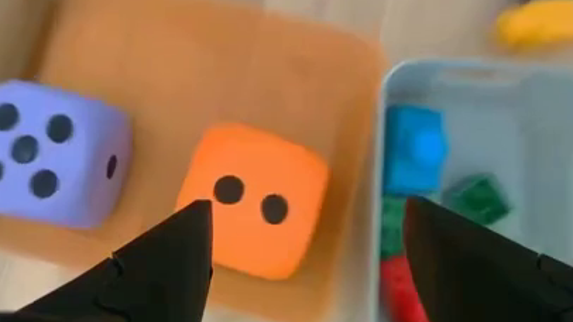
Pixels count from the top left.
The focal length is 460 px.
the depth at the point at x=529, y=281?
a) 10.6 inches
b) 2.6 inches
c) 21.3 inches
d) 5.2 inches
b) 2.6 inches
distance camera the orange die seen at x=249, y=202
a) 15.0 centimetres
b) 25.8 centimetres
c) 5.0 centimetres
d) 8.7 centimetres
b) 25.8 centimetres
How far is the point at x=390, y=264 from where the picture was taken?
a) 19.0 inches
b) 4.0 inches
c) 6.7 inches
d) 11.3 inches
d) 11.3 inches
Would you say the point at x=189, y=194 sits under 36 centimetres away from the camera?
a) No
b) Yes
b) Yes
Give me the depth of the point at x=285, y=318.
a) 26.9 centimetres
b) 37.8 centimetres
a) 26.9 centimetres
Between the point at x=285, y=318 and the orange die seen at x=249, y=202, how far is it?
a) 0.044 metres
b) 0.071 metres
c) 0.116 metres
b) 0.071 metres
